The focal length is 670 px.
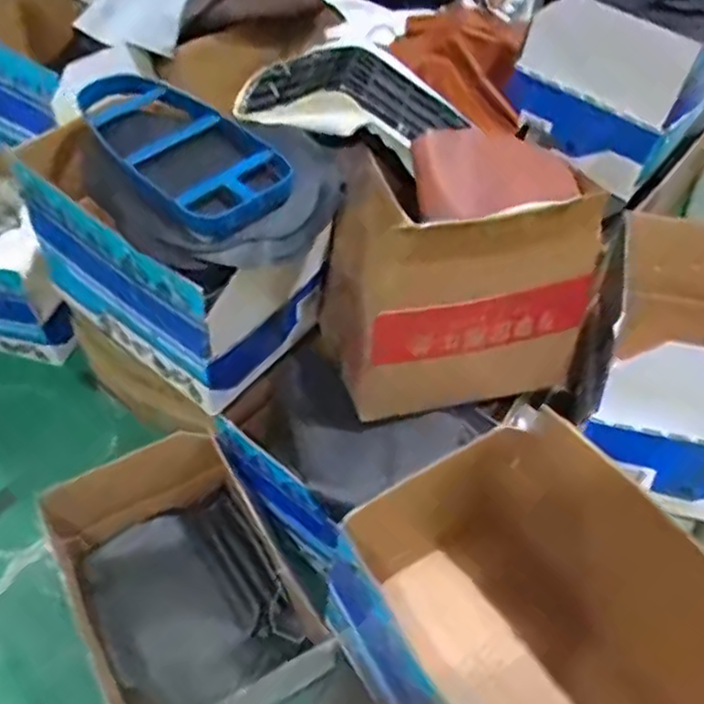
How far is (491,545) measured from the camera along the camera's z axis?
3.873 ft

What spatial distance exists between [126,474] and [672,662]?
46.44 inches

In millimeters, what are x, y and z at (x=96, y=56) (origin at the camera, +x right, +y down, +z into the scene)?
(-689, -794, 1807)

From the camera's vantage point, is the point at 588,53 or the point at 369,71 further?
the point at 588,53

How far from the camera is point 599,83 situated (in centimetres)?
138.5

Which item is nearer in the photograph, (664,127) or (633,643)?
(633,643)

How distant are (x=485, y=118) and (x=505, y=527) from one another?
0.952 m

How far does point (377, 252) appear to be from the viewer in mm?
1176

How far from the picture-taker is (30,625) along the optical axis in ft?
4.401

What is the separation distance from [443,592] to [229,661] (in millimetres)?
422

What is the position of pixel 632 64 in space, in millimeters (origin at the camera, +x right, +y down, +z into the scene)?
(550, -564, 1315)

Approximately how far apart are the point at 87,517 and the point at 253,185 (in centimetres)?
93.2

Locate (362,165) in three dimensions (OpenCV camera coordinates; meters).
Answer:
(0.018, -0.314, 1.132)

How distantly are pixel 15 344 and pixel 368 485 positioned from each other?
1003 mm

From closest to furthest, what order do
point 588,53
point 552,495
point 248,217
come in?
point 248,217
point 552,495
point 588,53

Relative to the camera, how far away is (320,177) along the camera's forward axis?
117.2 centimetres

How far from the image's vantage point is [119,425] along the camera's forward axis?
1.631 m

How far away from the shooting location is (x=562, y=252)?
1.094 m

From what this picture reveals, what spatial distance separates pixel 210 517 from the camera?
4.387ft

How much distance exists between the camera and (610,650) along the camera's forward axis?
1137 millimetres

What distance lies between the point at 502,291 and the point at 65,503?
3.470ft

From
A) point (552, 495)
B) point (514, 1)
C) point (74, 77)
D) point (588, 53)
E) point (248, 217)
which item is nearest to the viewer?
point (248, 217)

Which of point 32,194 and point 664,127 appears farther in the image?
point 664,127
